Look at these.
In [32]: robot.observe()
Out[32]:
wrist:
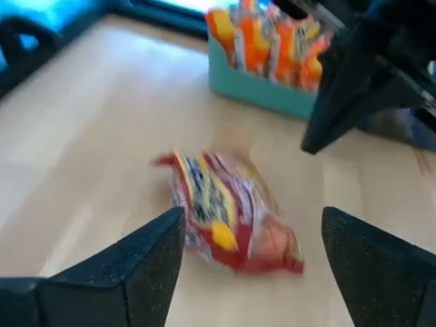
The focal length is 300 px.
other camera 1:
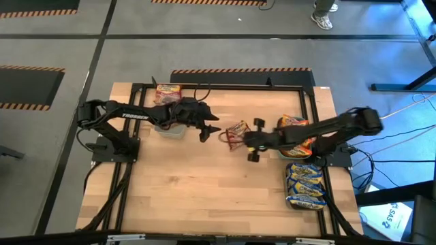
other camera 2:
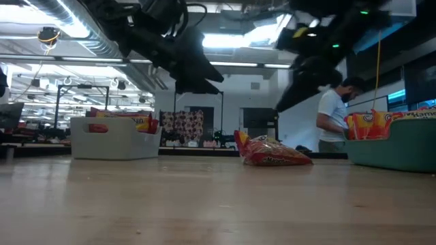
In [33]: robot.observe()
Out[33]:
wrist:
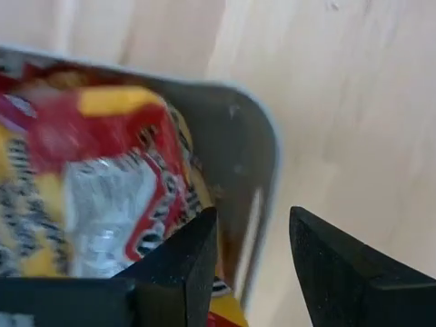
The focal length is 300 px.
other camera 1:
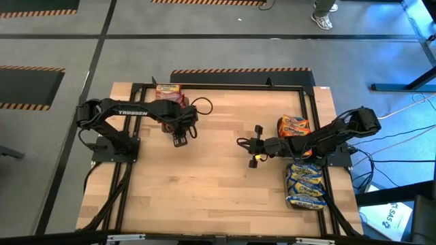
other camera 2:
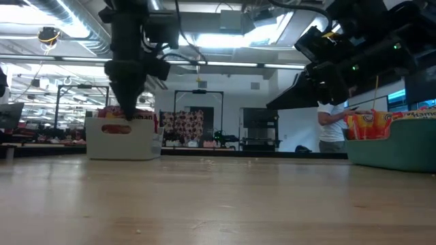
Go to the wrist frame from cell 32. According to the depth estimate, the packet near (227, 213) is 23.3 cm from the camera.
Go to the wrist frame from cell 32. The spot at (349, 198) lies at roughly 33.5 cm from the camera.
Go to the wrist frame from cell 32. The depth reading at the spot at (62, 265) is 23.4 cm.
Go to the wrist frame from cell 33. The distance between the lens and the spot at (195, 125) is 18.4 cm.
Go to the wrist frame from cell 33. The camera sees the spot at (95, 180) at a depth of 11.8 cm.
